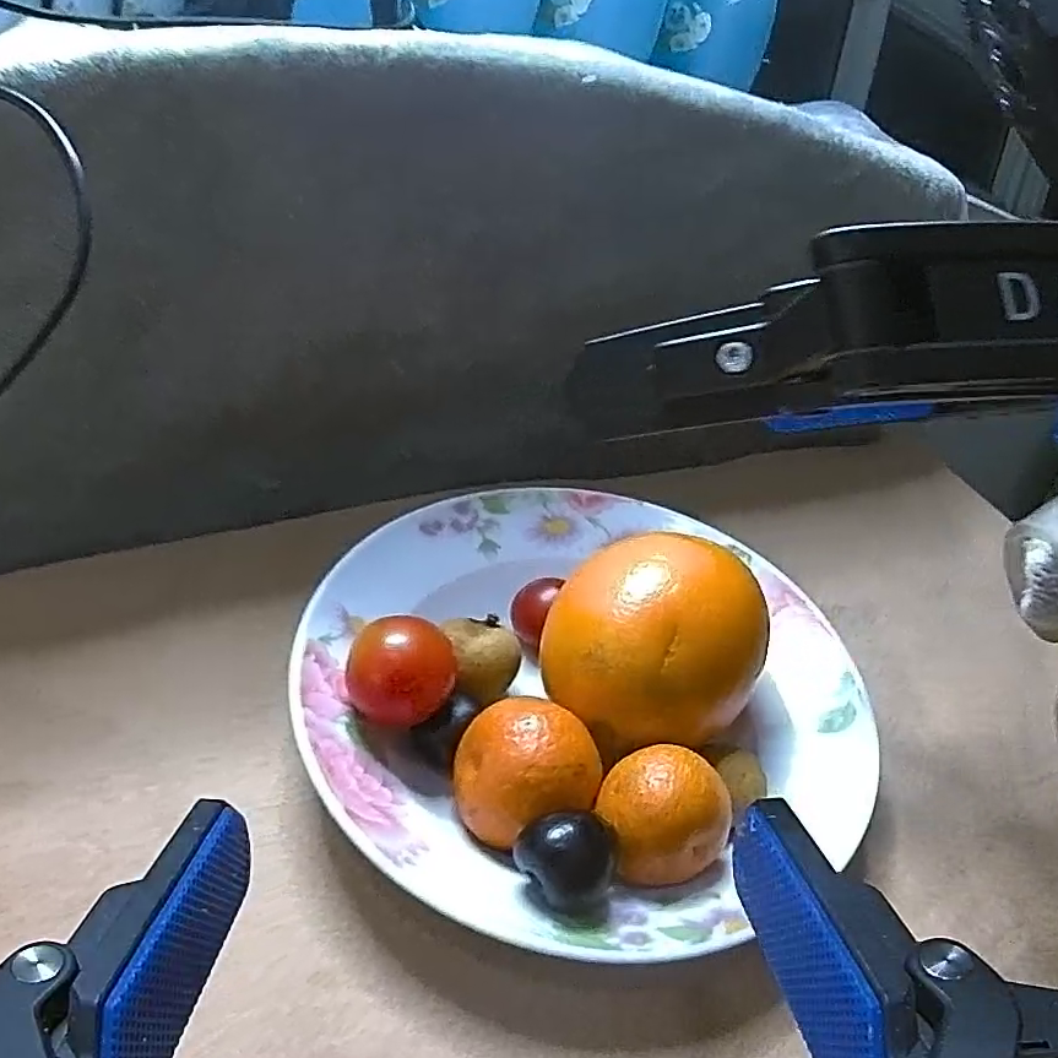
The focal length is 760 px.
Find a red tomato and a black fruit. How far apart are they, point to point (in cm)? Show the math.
Red tomato: pixel (400, 674), depth ≈ 19.3 cm
Black fruit: pixel (564, 852), depth ≈ 16.3 cm
Difference across the image ≈ 5.5 cm
Depth difference = 19.3 - 16.3 = 3.0 cm
Distance = sqrt(difference across the image^2 + depth difference^2) = sqrt(5.5^2 + 3.0^2) = 6.3 cm
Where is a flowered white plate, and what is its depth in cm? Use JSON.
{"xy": [448, 559], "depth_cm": 26.0}
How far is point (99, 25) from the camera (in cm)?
17.6
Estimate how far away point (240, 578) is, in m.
0.268
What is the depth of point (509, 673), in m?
0.226
